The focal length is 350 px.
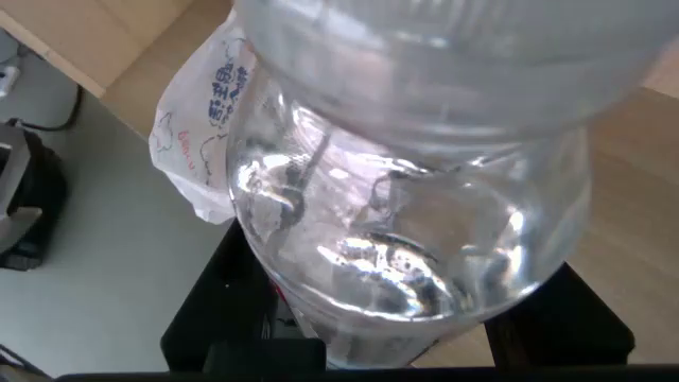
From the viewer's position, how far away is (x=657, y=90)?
44.3 cm

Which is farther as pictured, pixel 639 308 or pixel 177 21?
pixel 177 21

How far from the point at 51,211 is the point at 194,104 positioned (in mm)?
1569

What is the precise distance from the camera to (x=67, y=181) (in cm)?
158.9

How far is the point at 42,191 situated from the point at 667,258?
2054 mm

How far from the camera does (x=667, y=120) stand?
1.440 feet

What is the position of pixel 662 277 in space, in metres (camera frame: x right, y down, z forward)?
(0.363, 0.101, 0.382)

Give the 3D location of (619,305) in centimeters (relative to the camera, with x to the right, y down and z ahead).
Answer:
(31.5, 13.3, 38.3)

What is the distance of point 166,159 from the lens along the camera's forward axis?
0.434m

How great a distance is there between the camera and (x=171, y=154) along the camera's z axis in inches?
17.30

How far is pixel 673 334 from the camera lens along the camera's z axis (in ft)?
1.190

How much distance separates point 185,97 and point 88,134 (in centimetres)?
160.1

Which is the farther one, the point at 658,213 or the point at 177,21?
the point at 177,21

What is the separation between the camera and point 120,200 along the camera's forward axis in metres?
1.481

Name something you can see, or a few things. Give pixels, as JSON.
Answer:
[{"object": "water bottle", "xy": [424, 222]}]

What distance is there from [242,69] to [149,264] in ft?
3.732

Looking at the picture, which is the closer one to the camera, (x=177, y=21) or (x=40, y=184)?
(x=177, y=21)

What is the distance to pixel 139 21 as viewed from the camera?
0.688 metres
